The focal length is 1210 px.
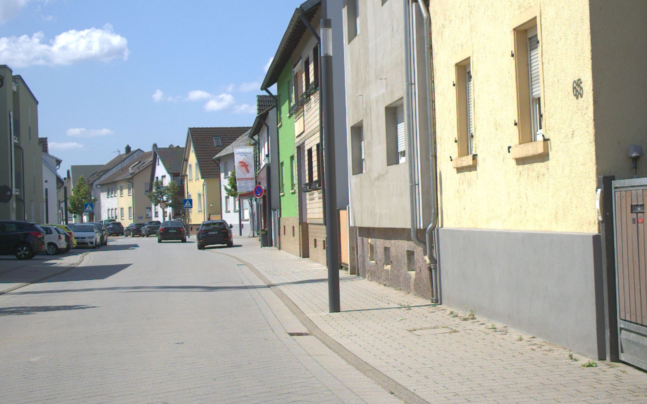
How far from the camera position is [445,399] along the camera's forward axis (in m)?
9.80

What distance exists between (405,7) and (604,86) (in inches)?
383

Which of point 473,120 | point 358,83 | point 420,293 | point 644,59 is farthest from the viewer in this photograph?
point 358,83

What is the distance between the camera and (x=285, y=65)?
4528cm

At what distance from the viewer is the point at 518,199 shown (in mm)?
14412

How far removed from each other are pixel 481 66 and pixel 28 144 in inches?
2297

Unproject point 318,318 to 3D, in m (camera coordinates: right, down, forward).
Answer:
(-0.08, 1.74, 18.27)

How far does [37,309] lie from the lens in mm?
21509

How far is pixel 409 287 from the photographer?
2222cm

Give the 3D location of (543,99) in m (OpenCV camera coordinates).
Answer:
(2.52, -1.16, 13.81)

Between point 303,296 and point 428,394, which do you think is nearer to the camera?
point 428,394

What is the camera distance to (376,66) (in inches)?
963

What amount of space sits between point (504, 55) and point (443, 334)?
3.48 metres

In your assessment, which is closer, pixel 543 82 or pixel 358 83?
pixel 543 82

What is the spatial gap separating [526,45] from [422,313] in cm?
505

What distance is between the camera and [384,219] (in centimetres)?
2401

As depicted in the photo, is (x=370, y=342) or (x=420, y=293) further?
(x=420, y=293)

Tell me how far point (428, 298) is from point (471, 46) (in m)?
5.23

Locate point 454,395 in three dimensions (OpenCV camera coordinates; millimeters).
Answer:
(1094, 1603, 10116)

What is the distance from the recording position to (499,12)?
49.6 feet

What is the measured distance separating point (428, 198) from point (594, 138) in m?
7.66

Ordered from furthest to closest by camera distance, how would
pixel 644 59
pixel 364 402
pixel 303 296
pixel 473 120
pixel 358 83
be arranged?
pixel 358 83 → pixel 303 296 → pixel 473 120 → pixel 644 59 → pixel 364 402

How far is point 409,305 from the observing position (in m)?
19.1
